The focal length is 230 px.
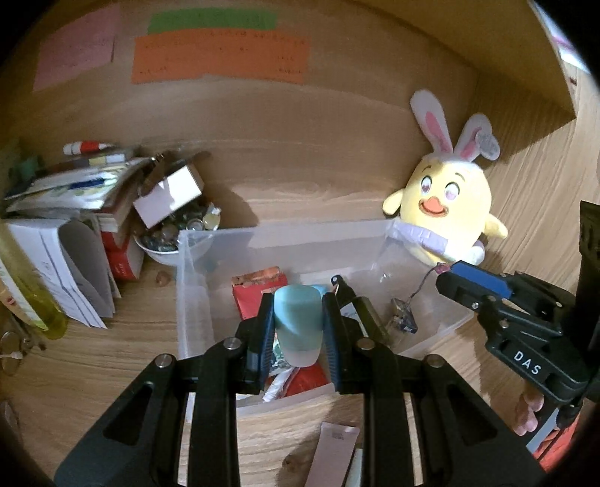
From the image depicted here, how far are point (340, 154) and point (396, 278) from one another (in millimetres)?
190

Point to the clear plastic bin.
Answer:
[191, 285]

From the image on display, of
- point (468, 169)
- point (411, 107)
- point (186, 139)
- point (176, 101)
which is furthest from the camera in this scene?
point (411, 107)

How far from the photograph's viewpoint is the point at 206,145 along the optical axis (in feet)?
0.816

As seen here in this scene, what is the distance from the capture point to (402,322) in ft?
0.747

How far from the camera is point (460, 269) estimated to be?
0.151m

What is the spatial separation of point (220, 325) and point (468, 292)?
0.218m

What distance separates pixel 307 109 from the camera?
256 millimetres

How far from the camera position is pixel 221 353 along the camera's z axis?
71mm

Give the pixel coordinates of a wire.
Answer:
[419,288]

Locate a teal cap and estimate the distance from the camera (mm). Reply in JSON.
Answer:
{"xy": [298, 318], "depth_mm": 107}

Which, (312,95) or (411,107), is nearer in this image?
(312,95)

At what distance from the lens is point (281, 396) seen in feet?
0.527

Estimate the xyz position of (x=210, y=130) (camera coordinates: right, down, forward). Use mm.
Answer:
(-107, -134, 238)

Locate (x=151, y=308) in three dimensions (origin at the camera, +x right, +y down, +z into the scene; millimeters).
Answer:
(-162, 73, 206)

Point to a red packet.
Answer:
[259, 296]

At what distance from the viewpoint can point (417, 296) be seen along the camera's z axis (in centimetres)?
25.2

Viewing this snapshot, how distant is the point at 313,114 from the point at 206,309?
264mm

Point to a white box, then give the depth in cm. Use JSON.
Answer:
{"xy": [169, 199], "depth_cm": 20.3}

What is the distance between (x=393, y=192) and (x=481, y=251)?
0.624 ft

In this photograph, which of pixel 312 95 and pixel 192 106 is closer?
pixel 192 106

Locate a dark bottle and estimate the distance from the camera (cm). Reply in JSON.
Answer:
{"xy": [360, 307], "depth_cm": 20.6}

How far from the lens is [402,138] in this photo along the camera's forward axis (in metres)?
0.318
